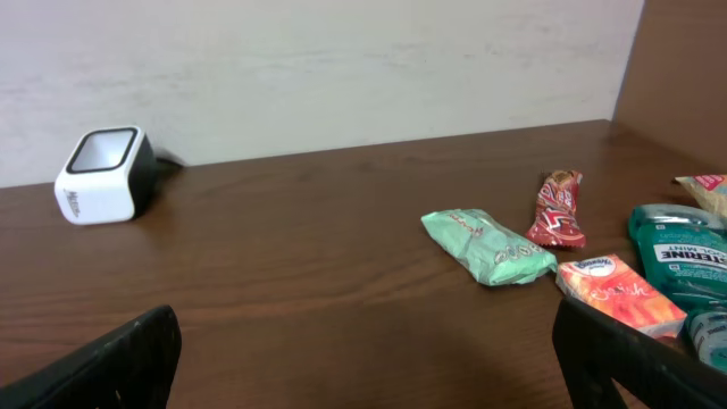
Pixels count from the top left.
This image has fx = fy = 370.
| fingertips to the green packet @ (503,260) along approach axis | 0.19 m |
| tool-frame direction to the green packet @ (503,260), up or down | down |
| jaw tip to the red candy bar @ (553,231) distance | 0.32 m |
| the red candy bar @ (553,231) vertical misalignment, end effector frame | down 0.10 m |
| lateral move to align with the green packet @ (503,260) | right 0.12 m |
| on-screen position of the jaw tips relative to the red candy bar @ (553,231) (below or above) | below |
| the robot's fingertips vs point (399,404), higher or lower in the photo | higher |
